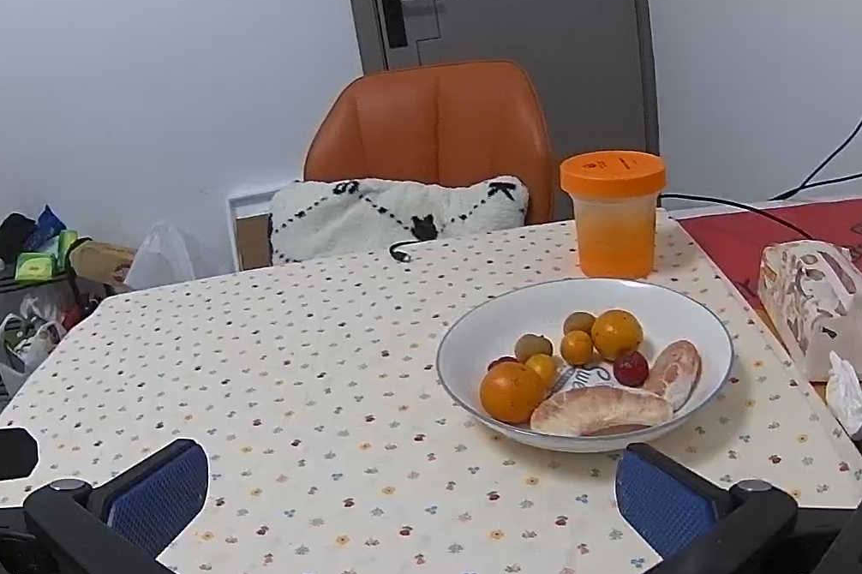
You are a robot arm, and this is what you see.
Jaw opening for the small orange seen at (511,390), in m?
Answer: About 0.039 m across.
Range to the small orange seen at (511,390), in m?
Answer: I'd say 0.398 m.
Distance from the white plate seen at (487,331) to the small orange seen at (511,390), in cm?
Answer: That's roughly 9.7 cm.
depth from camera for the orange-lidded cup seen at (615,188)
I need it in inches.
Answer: The camera is 21.2 in from the orange-lidded cup seen at (615,188).
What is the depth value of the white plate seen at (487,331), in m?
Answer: Looks like 0.489 m.
